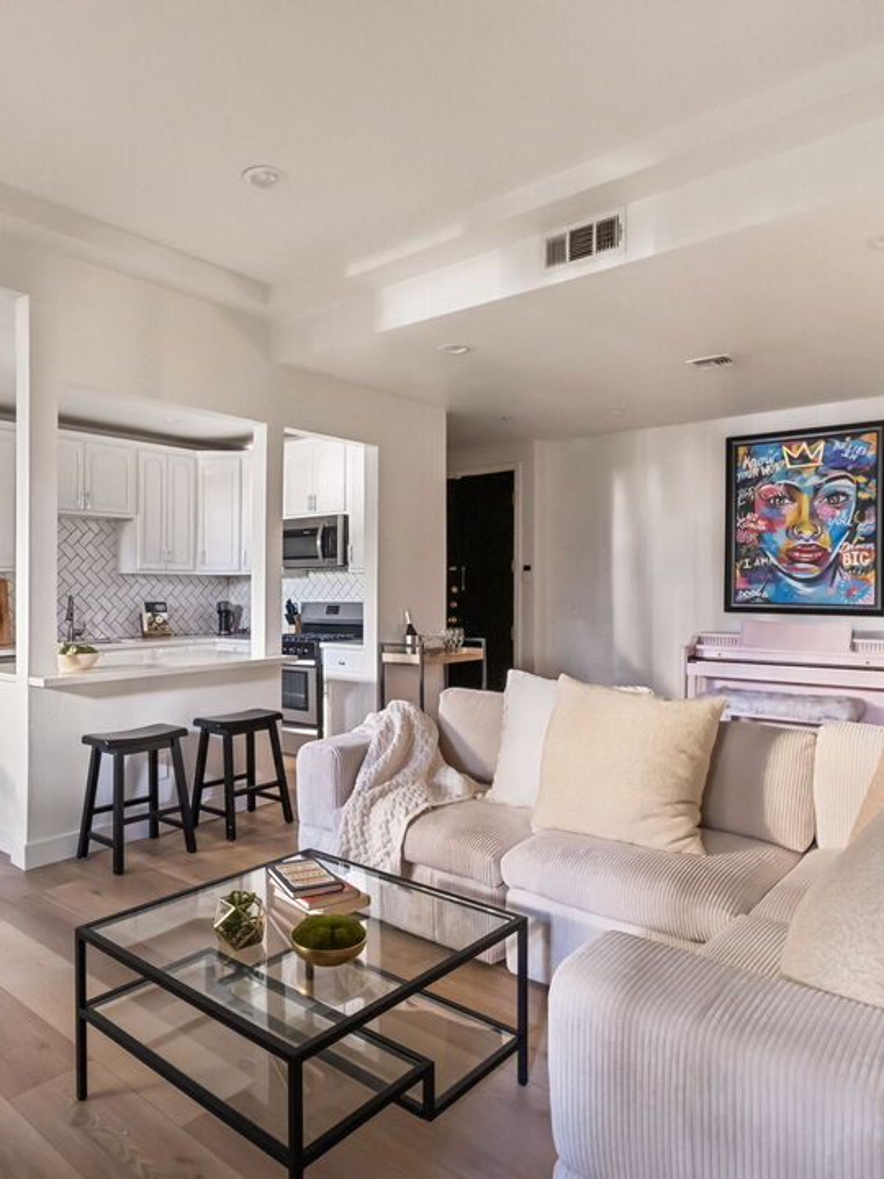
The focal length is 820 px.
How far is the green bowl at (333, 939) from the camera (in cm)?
182.0
